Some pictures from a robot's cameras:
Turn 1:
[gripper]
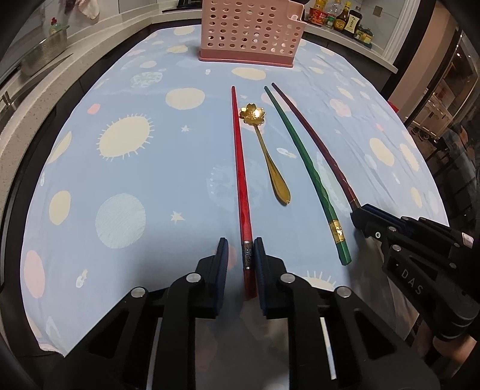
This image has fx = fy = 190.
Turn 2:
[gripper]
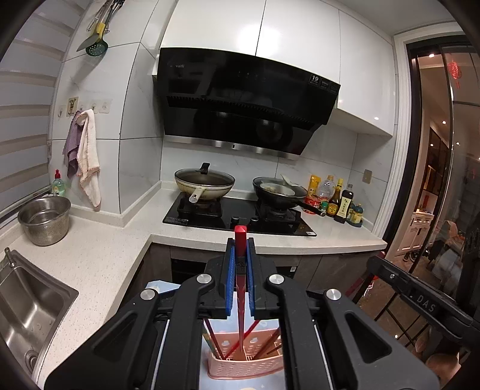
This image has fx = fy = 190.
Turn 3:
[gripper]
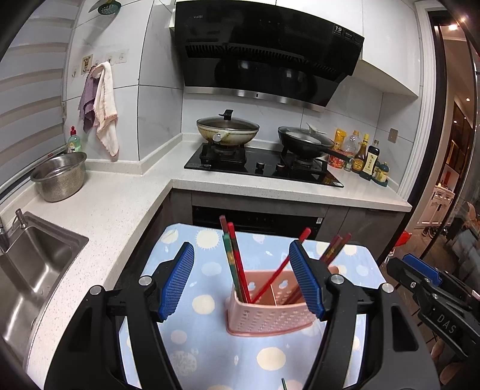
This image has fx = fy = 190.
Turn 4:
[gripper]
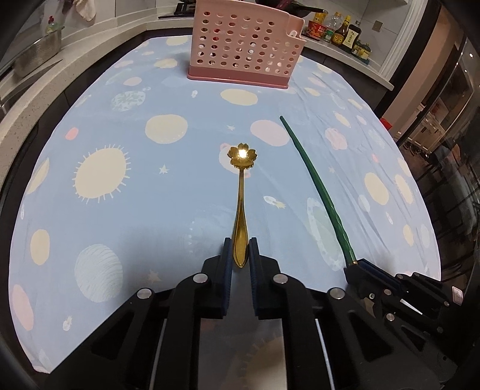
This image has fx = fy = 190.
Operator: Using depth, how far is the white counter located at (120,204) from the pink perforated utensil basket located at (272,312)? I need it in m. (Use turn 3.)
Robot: 0.504
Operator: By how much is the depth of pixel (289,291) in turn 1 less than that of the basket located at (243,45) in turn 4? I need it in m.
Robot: 0.140
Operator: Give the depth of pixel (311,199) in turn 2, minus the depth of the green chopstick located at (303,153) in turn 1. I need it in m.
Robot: 0.996
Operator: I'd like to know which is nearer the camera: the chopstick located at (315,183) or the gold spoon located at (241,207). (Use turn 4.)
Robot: gold spoon
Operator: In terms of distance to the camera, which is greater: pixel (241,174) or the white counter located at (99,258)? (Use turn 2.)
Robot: pixel (241,174)
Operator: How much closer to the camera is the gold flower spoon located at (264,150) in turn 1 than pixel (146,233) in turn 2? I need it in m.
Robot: 0.485
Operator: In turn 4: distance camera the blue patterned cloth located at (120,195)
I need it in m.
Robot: 0.135
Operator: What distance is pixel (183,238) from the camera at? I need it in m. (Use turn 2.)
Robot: 0.685
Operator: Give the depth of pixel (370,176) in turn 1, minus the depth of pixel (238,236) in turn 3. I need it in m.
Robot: -0.315
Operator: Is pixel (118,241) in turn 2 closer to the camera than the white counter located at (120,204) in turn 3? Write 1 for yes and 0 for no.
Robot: 0
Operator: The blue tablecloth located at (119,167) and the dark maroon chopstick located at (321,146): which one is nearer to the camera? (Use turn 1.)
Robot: blue tablecloth
